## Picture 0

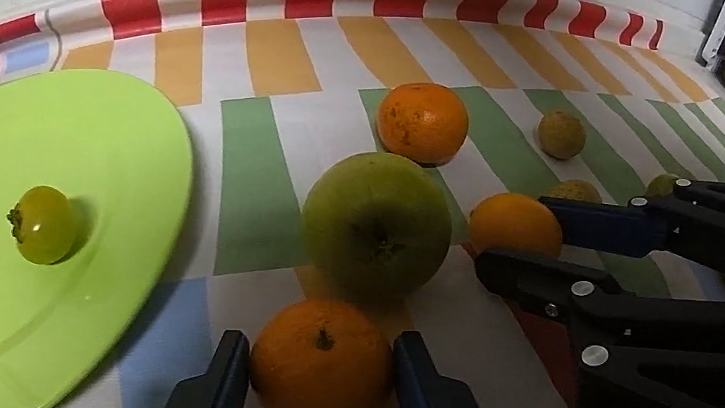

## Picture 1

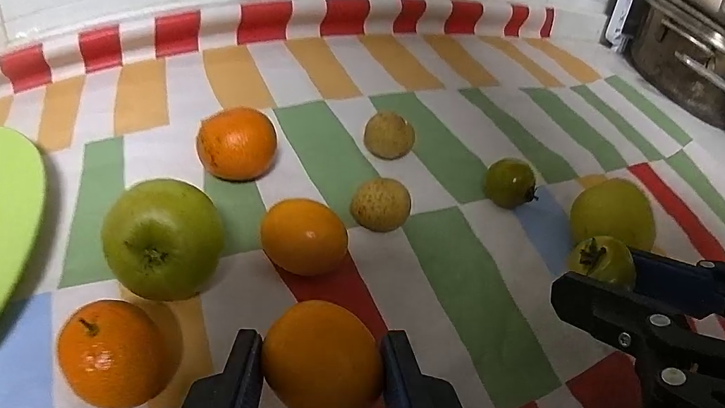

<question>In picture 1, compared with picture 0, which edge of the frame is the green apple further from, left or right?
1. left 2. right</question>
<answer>2</answer>
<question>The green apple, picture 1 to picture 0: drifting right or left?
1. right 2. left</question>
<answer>1</answer>
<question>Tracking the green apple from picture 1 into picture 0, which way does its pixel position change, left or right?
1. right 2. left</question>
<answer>1</answer>
